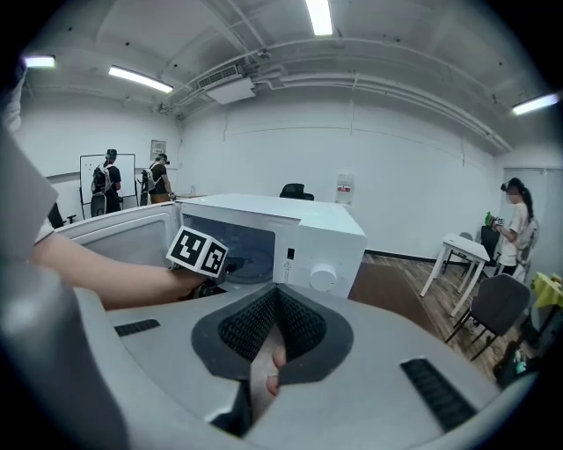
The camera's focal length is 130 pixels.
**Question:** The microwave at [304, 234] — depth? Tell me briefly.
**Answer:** Seen from the camera, the microwave at [304, 234] lies at a depth of 18cm.

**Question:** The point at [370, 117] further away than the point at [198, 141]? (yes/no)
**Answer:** No

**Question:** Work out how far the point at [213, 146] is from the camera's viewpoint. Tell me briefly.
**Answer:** Measured from the camera, the point at [213, 146] is 274cm away.

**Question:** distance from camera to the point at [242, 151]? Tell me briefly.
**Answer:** The z-distance from the camera to the point at [242, 151] is 253cm.

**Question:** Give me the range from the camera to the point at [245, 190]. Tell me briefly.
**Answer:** Along the camera's viewing axis, the point at [245, 190] is 269cm out.

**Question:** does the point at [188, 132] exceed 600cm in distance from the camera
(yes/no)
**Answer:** No

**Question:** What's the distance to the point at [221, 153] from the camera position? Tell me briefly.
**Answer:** The point at [221, 153] has a depth from the camera of 270cm.

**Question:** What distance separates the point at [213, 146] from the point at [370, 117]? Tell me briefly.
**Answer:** The 3D distance between the point at [213, 146] and the point at [370, 117] comes to 331cm.

